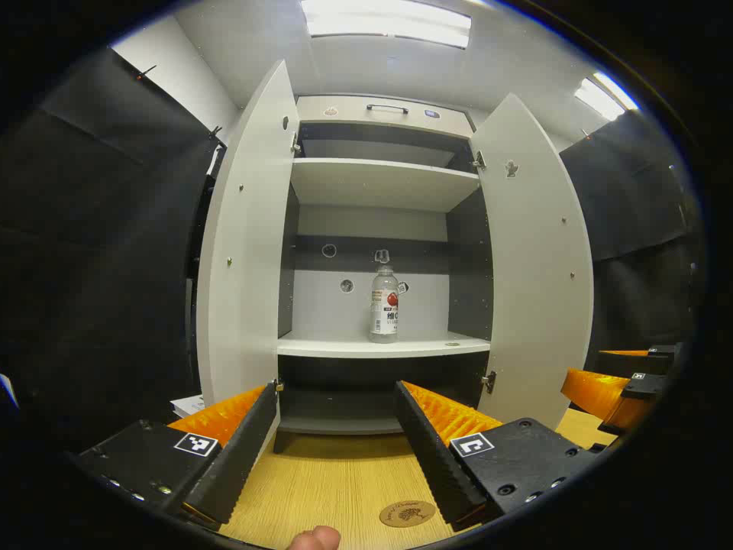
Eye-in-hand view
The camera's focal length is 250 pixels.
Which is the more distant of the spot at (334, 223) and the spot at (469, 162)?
spot at (334, 223)
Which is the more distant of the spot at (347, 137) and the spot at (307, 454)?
spot at (347, 137)
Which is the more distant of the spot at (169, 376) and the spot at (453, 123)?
spot at (169, 376)
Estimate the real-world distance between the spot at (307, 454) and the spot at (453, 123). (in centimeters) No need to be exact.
105
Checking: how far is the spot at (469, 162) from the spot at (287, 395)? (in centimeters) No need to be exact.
86
